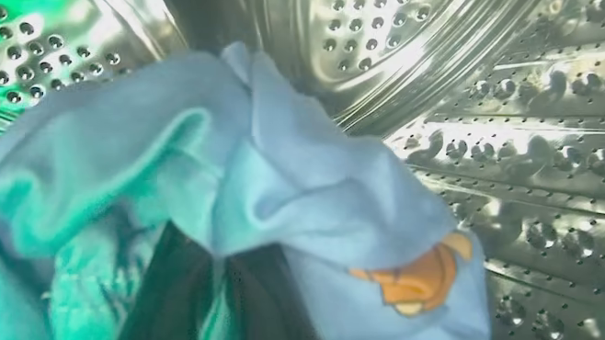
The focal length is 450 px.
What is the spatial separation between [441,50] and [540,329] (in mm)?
173

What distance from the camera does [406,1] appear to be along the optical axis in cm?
29.6

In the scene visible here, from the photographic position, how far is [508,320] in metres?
0.244

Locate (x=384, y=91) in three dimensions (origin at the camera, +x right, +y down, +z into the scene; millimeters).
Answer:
(57, -56, 328)

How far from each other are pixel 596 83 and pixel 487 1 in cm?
8.3

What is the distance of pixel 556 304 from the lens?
0.234 meters

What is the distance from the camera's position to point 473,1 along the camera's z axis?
29.5cm

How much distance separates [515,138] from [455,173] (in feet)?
0.130

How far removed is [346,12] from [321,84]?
0.051 m

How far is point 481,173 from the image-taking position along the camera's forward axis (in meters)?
0.286

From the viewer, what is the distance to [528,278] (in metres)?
0.246

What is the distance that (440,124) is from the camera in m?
0.315

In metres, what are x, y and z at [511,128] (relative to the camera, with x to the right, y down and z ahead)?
(0.119, -0.025, 0.280)

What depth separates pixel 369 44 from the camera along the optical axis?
1.016ft

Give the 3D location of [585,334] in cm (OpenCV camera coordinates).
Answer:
(11.8, 6.9, 22.0)

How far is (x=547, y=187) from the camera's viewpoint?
25.7cm
